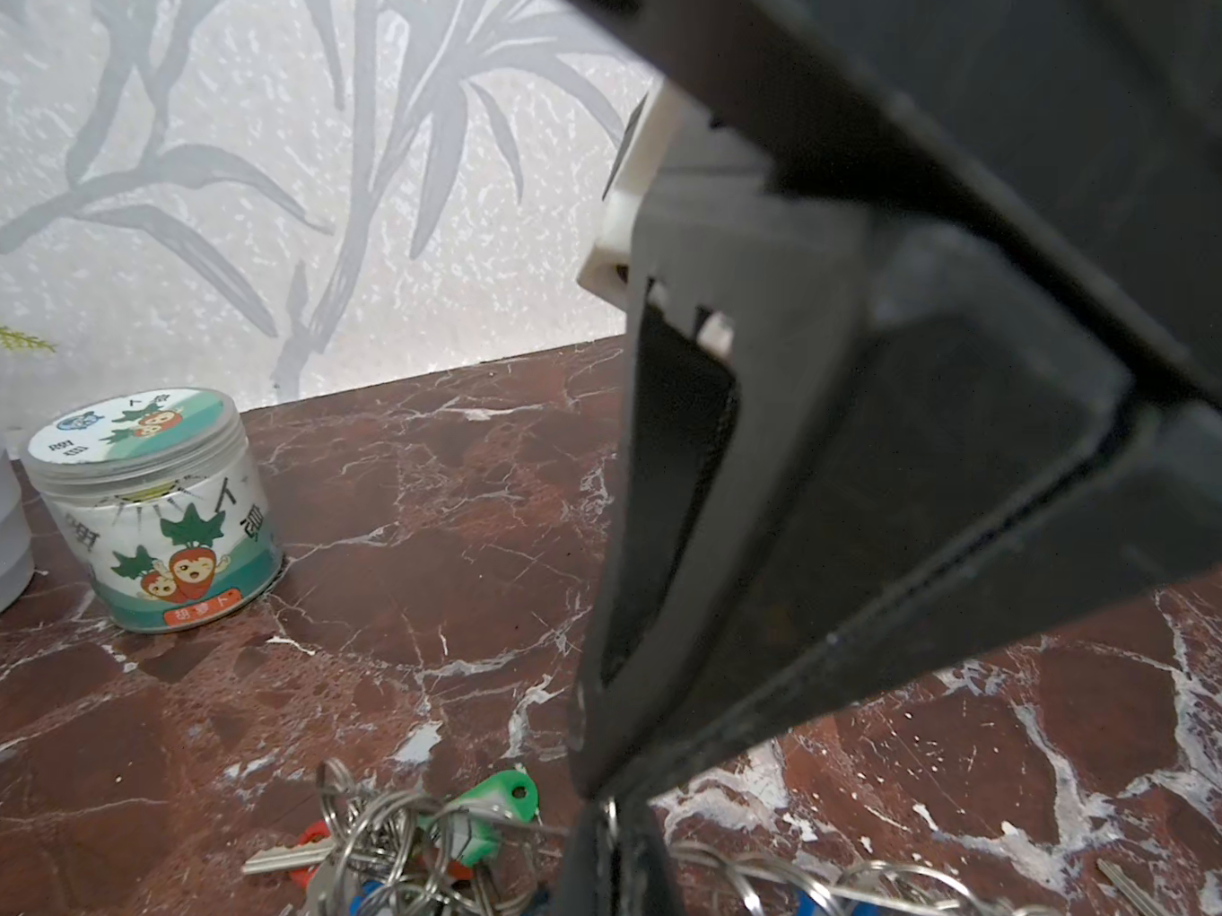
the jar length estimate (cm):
11.1
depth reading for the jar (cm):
26.0
